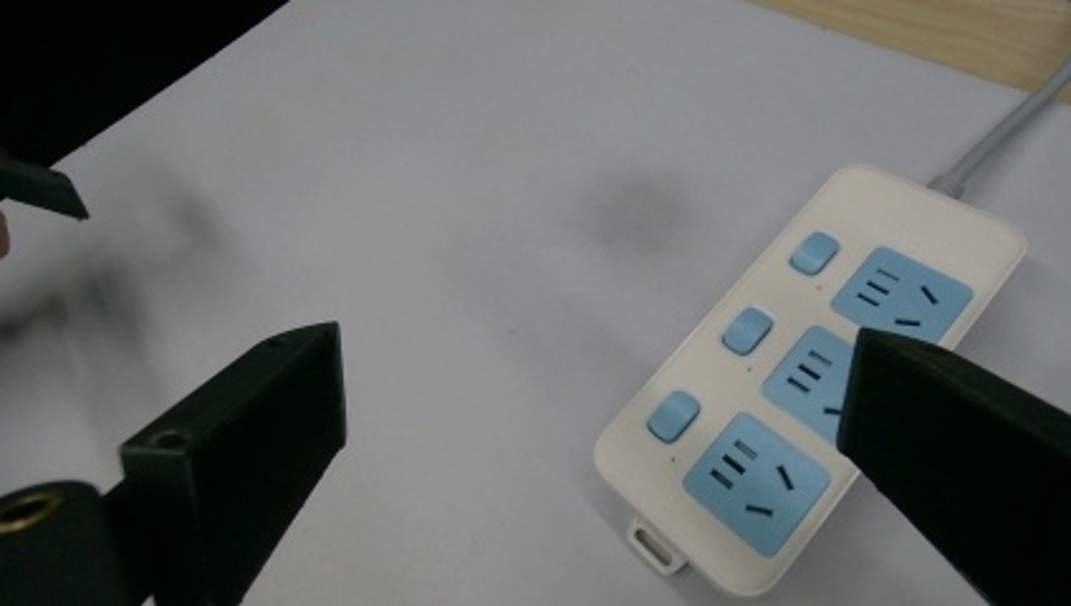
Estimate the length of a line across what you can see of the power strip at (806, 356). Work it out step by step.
Real span ≈ 17.4 cm
Opposite edges: (649, 559), (934, 193)
Span in the image = √((934 − 649)² + (559 − 193)²) = 464 px
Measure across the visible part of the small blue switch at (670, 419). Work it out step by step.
Real span ≈ 1.9 cm
Opposite edges: (655, 435), (692, 398)
Span in the image = √((692 − 655)² + (435 − 398)²) = 52 px
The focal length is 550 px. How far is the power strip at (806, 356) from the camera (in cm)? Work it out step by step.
Distance = focal length × real span / span in the image = 550 × 17.4 / 464 = 20.6 cm
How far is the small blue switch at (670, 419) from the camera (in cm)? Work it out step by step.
Distance = focal length × real span / span in the image = 550 × 1.9 / 52 = 20.1 cm
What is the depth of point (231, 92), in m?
0.437
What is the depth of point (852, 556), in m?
0.183
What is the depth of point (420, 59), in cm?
38.9
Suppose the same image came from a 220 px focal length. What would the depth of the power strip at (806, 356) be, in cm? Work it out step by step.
Distance = focal length × real span / span in the image = 220 × 17.4 / 464 = 8.2 cm
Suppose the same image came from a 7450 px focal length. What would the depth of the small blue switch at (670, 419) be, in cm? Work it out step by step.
Distance = focal length × real span / span in the image = 7450 × 1.9 / 52 = 272.2 cm
